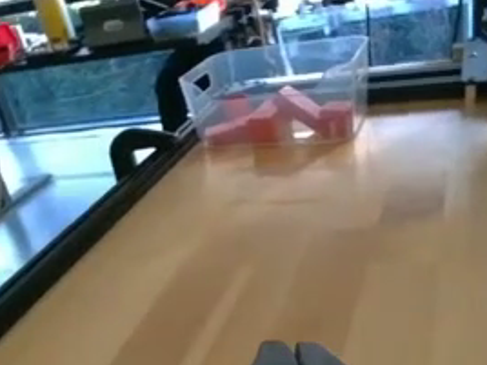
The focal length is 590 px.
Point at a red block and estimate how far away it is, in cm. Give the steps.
Position in the image: (297, 106)
Endpoints: (278, 93), (319, 120)
Span in the image = √((319 - 278)² + (120 - 93)²) = 49 px
True span ≈ 5.3 cm
Depth = focal length × true span / span in the image = 590 × 5.3 / 49 = 63.8 cm
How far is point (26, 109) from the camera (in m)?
4.098
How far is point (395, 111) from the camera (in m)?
0.666
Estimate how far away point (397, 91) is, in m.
0.698
